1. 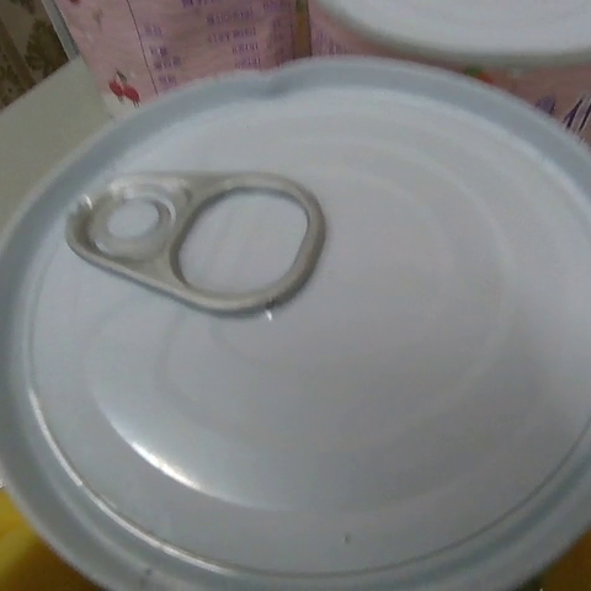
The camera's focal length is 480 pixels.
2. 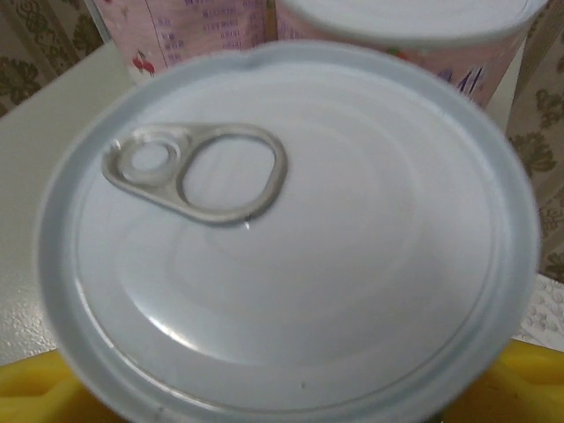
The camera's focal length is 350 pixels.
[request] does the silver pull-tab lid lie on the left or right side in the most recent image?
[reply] left
